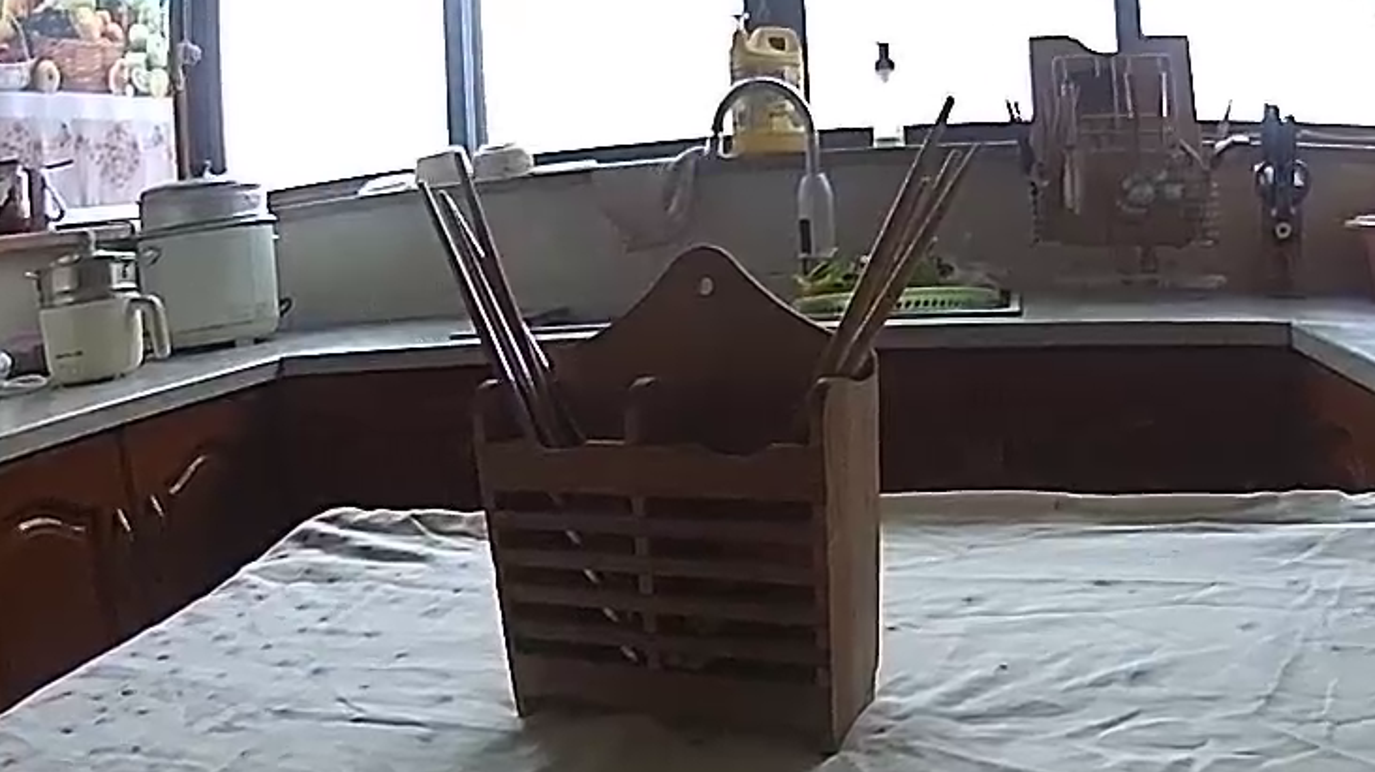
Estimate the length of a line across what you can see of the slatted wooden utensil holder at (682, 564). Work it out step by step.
Physical size ≈ 18.9 cm
Edges: (673, 264), (678, 722)
Size in pixels = √((678 - 673)² + (722 - 264)²) = 458 px
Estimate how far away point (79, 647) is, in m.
1.220
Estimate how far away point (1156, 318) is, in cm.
137.8
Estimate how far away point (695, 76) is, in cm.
216.0
